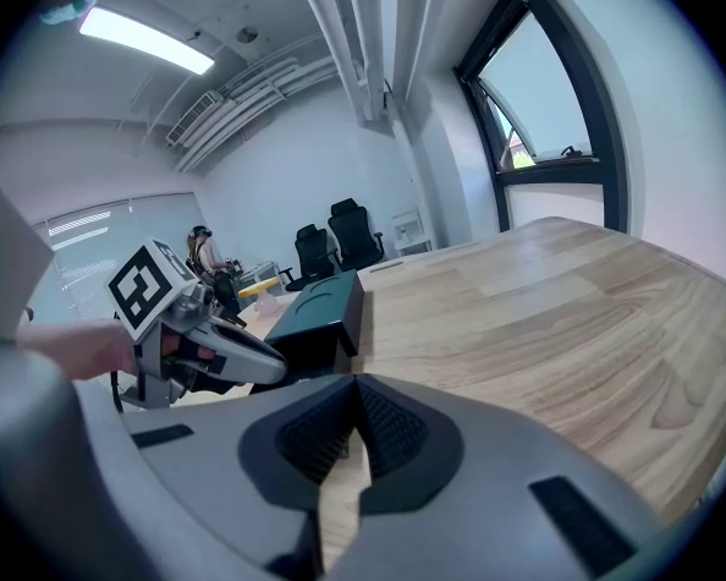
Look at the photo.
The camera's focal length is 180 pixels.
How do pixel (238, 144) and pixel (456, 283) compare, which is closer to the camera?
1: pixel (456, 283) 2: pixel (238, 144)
1
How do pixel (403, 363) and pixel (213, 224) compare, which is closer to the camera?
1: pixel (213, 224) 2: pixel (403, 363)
2
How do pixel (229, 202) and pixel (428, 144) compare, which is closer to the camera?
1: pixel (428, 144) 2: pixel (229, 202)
1
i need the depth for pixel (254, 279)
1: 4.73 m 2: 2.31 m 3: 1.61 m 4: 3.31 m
2
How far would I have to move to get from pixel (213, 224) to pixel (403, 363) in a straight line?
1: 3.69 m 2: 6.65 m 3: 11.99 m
1
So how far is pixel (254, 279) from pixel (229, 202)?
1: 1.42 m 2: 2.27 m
1
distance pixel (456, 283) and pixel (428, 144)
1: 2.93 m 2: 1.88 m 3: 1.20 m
2
